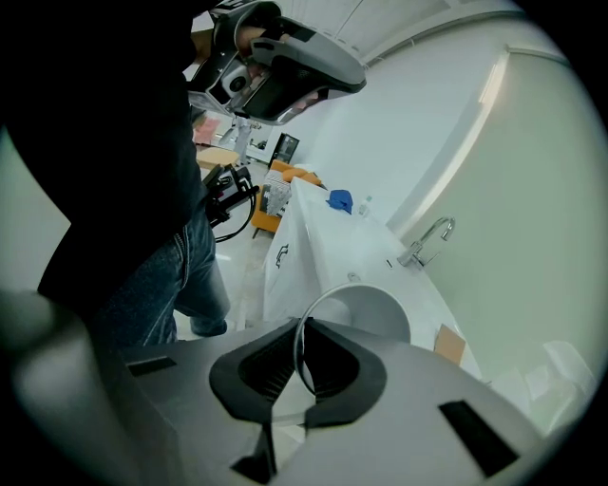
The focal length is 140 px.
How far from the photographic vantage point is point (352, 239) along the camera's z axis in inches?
21.60

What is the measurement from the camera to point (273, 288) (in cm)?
70.3

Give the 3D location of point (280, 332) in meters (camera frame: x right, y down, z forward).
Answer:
(-0.014, 0.053, 0.081)

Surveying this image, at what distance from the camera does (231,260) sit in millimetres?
1098

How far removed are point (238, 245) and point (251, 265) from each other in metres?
0.25

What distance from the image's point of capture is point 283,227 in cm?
79.6

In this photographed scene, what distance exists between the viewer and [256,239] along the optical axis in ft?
4.52

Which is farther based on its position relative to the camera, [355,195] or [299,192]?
[355,195]

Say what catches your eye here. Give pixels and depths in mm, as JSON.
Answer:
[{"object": "paper cup", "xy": [366, 308], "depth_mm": 119}]

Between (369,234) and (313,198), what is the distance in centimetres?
31.9

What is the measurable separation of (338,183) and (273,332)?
1.47m

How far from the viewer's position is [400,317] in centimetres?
10.2

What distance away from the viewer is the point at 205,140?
265.0 cm

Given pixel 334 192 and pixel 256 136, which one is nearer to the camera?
pixel 334 192

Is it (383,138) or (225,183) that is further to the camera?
(383,138)

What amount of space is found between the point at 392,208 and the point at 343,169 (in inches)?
33.28

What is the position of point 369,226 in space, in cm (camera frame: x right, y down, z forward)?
(35.2, -11.5, 71.7)

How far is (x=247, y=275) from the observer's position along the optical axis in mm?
1066
